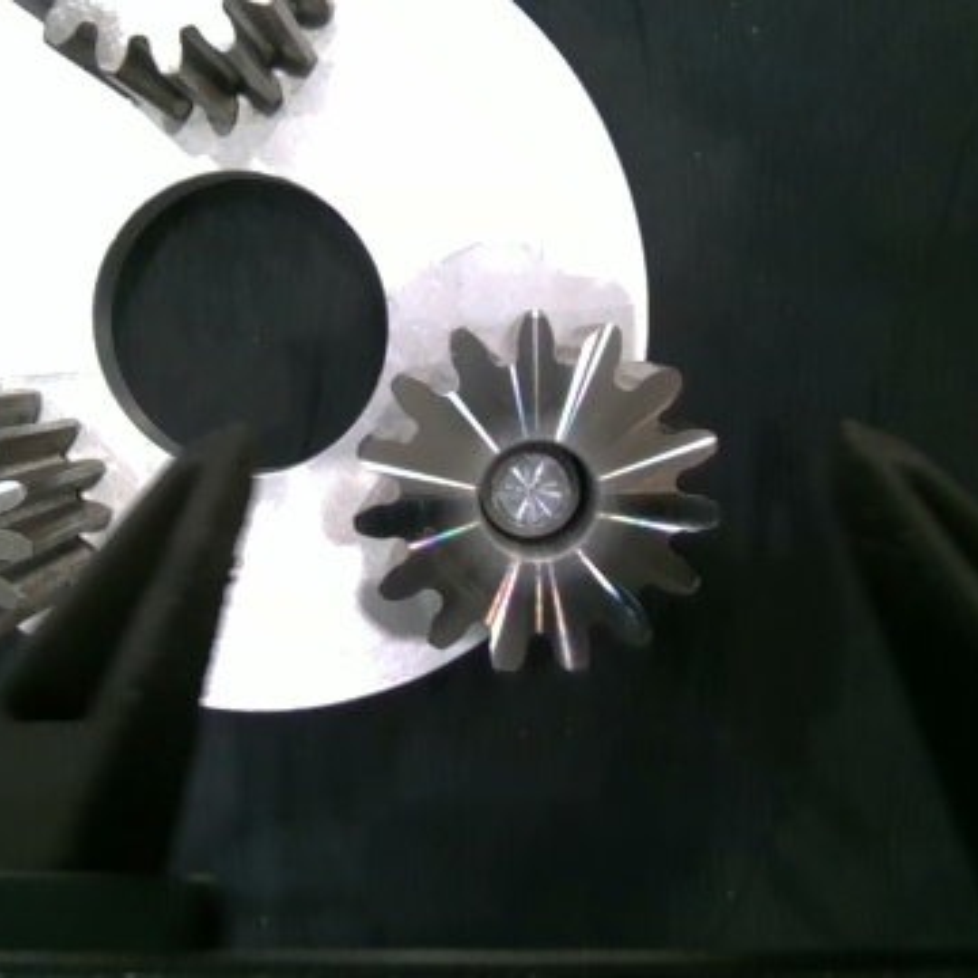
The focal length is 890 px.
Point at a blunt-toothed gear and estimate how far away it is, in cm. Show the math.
Pixel: (541, 512)
Endpoints: (537, 313), (537, 634)
Apparent size = 634 - 313 = 321 px
Actual size ≈ 4.7 cm
Depth = focal length × actual size / apparent size = 890 × 4.7 / 321 = 13.0 cm
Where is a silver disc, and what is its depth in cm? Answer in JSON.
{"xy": [438, 134], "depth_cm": 14.5}
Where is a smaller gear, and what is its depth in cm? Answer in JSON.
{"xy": [205, 63], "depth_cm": 12.8}
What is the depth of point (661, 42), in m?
0.147
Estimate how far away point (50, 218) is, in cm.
15.0
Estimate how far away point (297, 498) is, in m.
0.155
